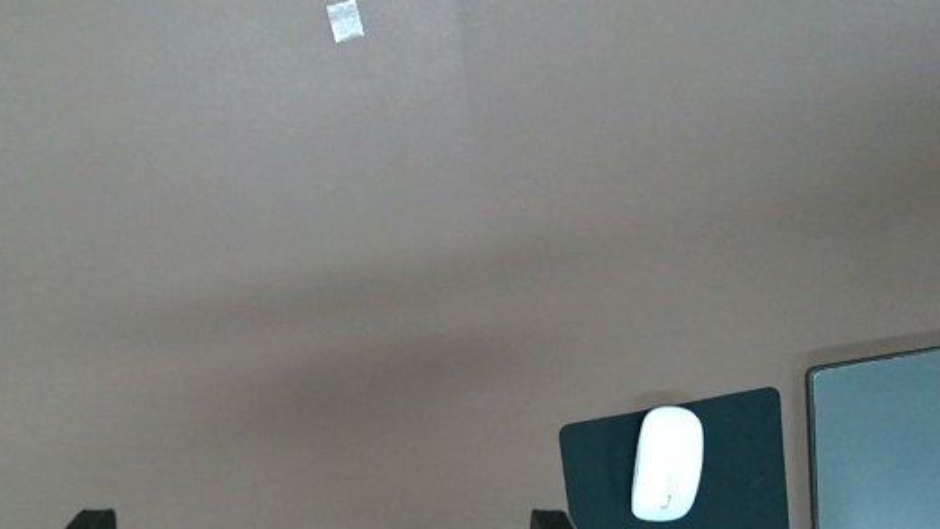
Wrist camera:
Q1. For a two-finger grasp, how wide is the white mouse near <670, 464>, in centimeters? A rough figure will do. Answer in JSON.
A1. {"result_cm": 6}

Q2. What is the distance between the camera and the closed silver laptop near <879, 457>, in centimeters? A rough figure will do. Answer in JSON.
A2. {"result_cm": 65}

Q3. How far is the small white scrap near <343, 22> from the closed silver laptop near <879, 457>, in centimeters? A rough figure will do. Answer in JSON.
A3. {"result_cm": 63}

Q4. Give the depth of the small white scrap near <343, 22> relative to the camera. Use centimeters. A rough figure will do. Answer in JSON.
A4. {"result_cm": 57}

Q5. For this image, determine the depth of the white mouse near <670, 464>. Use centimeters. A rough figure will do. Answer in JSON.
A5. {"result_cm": 63}

